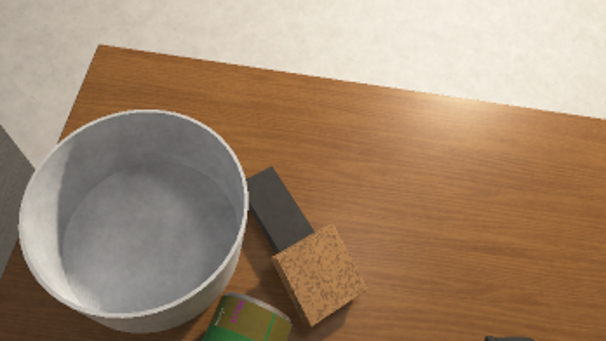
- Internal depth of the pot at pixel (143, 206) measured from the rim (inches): 4.1
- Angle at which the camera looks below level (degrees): 63
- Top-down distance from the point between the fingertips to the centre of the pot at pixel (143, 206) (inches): 7.5
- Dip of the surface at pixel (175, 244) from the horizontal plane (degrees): 0
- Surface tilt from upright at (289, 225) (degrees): 90
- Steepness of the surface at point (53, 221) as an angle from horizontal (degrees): 88
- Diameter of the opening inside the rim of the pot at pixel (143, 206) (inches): 7.6
